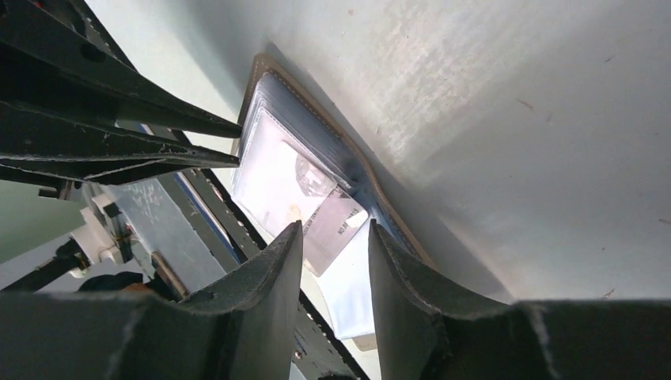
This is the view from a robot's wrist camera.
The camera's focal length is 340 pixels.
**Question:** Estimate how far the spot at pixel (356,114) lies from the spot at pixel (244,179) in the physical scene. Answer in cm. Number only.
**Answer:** 8.7

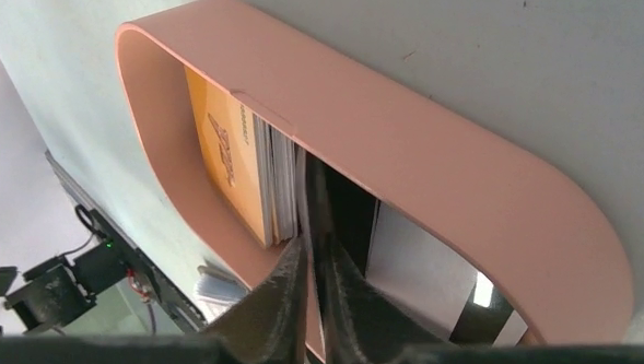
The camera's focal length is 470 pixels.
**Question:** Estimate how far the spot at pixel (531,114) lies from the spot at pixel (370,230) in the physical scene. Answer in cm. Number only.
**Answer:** 7.2

